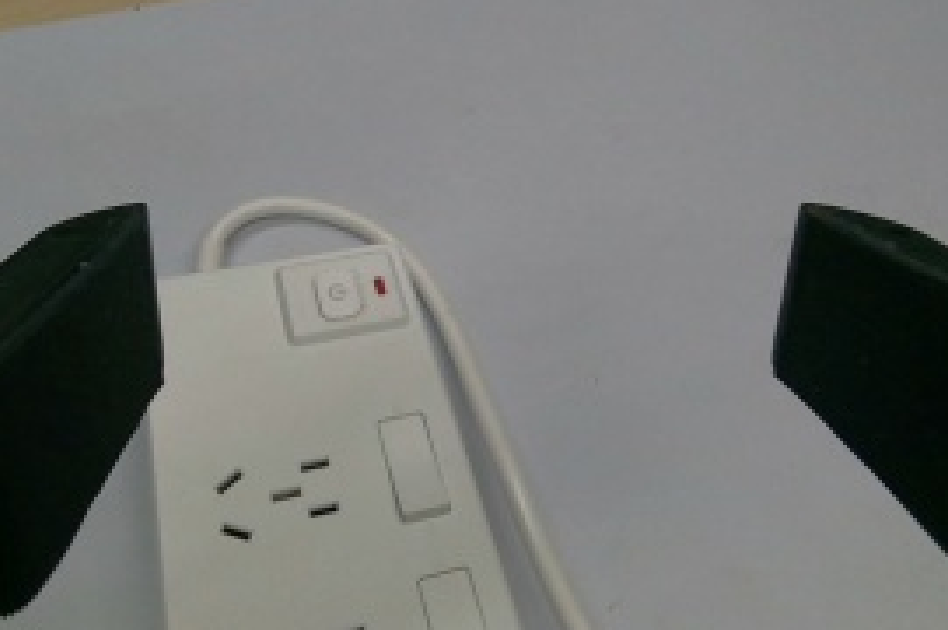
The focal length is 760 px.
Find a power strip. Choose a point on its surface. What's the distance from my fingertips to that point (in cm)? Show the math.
Where the fingertips would meet: at (487, 252), depth ≈ 11.2 cm
Power strip: at (330, 544), depth ≈ 19.9 cm
Forward = object depth − fingertip depth = 19.9 − 11.2 = 8.7 cm
Right of the fingertips ≈ -3.3 cm
Down from the fingertips ≈ 7.8 cm
Total distance = √(forward² + right² + down²) = √(8.7² + (-3.3)² + 7.8²) = 12.1 cm
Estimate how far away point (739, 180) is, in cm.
31.9
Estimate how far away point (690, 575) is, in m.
0.225
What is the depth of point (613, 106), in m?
0.336
